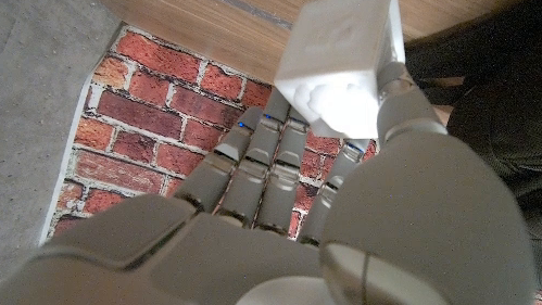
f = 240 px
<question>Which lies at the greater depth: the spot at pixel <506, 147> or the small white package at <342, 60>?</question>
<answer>The spot at pixel <506, 147>.</answer>
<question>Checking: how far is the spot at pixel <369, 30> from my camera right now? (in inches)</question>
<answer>About 4.0 in.</answer>
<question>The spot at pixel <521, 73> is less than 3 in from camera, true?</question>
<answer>Nope.</answer>
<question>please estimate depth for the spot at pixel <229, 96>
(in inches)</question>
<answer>About 24.6 in.</answer>
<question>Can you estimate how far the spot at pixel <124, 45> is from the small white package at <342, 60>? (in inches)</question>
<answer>About 25.1 in.</answer>
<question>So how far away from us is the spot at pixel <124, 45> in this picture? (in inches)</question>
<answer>About 23.8 in.</answer>
